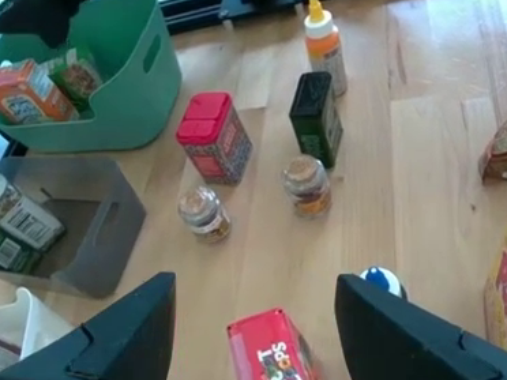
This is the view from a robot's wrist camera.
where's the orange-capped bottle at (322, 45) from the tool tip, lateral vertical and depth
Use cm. right by 10.0 centimeters / up by 6.5 centimeters / forward by 38.8 centimeters
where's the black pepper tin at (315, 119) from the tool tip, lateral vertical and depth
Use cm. right by 8.1 centimeters / up by 0.1 centimeters / forward by 30.9 centimeters
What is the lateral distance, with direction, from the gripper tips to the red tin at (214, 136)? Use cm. left by 1.1 centimeters
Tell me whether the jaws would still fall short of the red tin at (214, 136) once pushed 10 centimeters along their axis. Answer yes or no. yes
